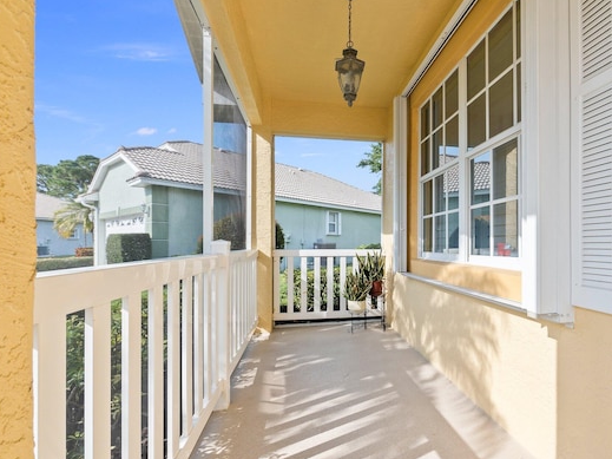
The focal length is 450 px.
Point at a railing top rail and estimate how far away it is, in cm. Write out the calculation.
Pixel: (117, 281)
Opposite edges: (34, 300), (256, 253)
Size in pixels = √((256 − 34)² + (300 − 253)²) = 227 px
Actual size ≈ 98.5 cm
Depth = focal length × actual size ÷ size in pixels = 450 × 98.5 ÷ 227 = 195.3 cm
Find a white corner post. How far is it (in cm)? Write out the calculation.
Pixel: (208, 139)
Opposite edges: (205, 26), (208, 253)
Size in pixels = √((208 − 205)² + (253 − 26)²) = 227 px
Actual size ≈ 184.3 cm
Depth = focal length × actual size ÷ size in pixels = 450 × 184.3 ÷ 227 = 365.4 cm
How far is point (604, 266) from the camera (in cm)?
252.1
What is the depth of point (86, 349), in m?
1.859
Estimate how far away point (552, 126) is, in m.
2.809
